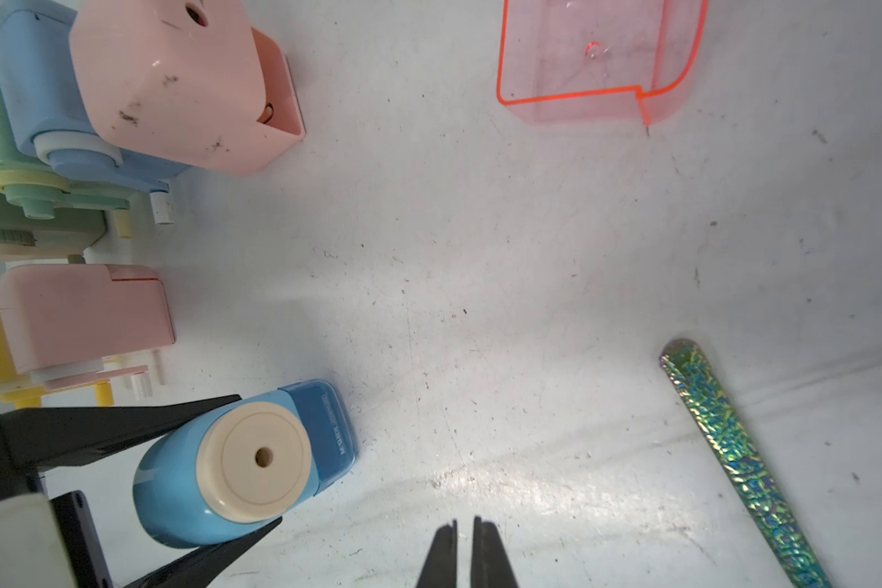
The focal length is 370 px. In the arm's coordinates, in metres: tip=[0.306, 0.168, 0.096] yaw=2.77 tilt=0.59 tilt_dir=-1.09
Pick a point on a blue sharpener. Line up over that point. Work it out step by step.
Blue sharpener: pixel (179, 488)
Spot straight below the gripper: (550, 437)
Error right in the picture ≈ -0.119 m
Error up in the picture ≈ -0.010 m
Picture right, in the arm's axes = (cos(yaw), sin(yaw)) = (cos(2.77), sin(2.77)) = (-0.932, 0.363)
Picture up, in the arm's axes = (-sin(yaw), cos(yaw)) = (-0.363, -0.932)
Move = error right × picture right + error up × picture up = -0.119 × (-0.932, 0.363) + (-0.010) × (-0.363, -0.932) = (0.115, -0.034) m
Target = tip + move = (0.306, 0.168) + (0.115, -0.034) = (0.421, 0.134) m
Distance to move = √(0.115² + (-0.034)²) = 0.120 m
Already lined up (within 0.02 m)? 0.120 ≥ 0.02, so no
